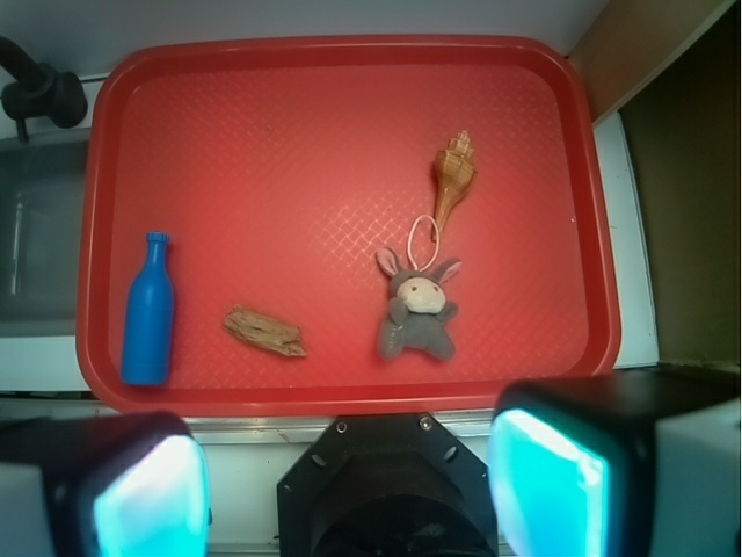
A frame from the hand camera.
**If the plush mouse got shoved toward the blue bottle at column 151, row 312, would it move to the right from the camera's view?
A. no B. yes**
A

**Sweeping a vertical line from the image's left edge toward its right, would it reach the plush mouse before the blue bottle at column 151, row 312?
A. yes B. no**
B

